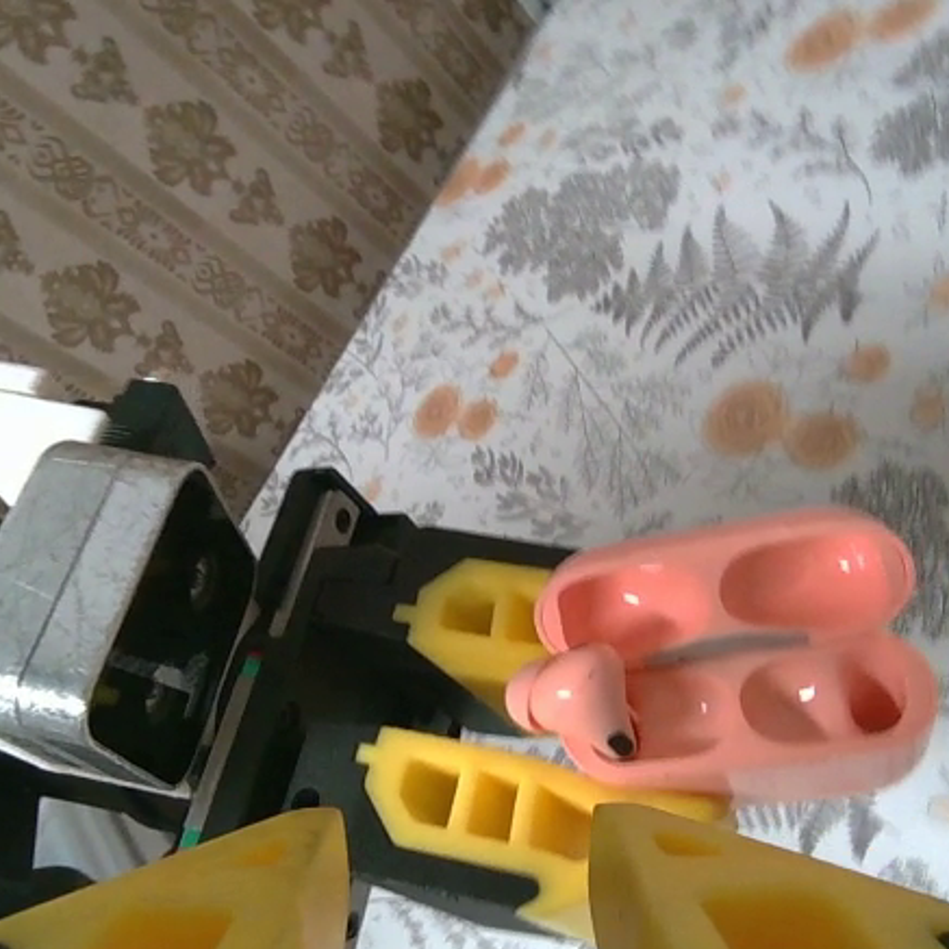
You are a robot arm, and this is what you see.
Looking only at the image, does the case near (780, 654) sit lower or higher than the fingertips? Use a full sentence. The case near (780, 654) is higher in the image.
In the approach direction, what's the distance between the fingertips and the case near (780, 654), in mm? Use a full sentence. The approach-axis offset between the TCP and the case near (780, 654) is 44 mm.
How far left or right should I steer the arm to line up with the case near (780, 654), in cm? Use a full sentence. The left-right offset of the case near (780, 654) with respect to the end effector is 5.1 cm to the right.
